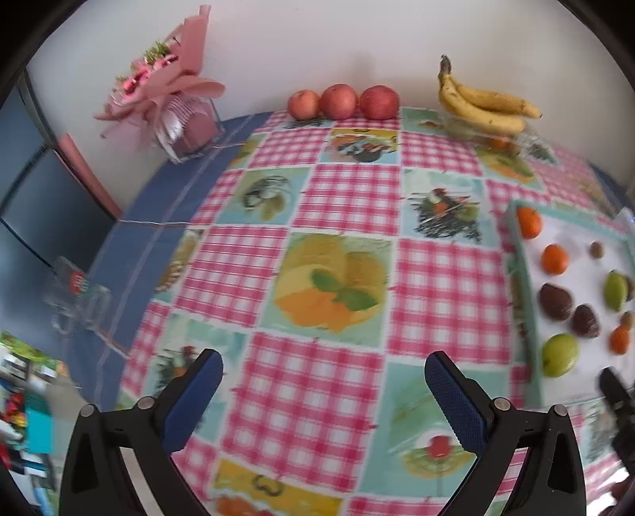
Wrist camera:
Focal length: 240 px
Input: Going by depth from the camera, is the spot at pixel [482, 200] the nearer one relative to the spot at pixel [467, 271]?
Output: Nope.
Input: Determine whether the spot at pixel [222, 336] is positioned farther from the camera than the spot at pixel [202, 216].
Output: Nope.
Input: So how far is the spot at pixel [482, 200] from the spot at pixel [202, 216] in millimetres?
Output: About 390 mm.
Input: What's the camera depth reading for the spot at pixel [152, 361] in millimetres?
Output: About 222 mm.
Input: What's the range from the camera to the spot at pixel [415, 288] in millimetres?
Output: About 216 mm.
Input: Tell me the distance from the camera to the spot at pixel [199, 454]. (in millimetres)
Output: About 165 mm.
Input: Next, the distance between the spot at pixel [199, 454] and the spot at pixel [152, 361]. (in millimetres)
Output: About 122 mm.
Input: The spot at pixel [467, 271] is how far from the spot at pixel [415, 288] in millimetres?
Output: About 61 mm.
